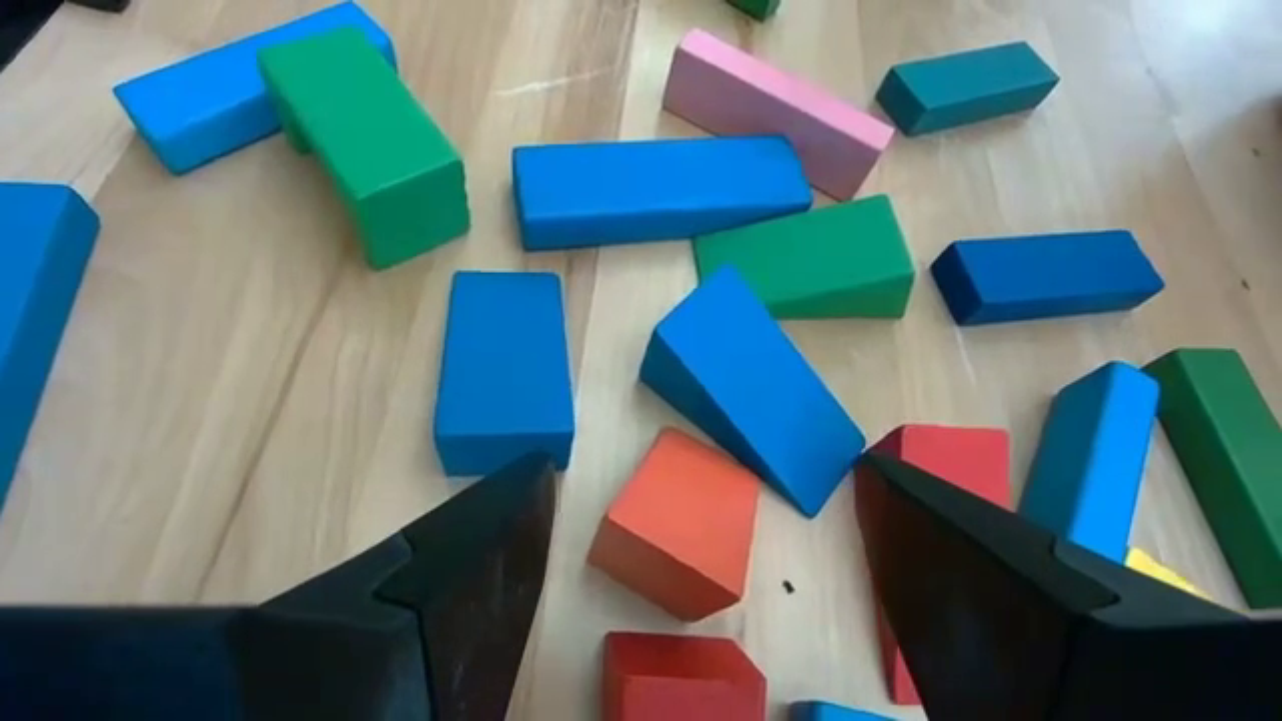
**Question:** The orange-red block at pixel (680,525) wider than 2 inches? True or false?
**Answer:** False

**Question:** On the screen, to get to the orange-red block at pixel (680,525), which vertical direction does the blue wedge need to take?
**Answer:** Down

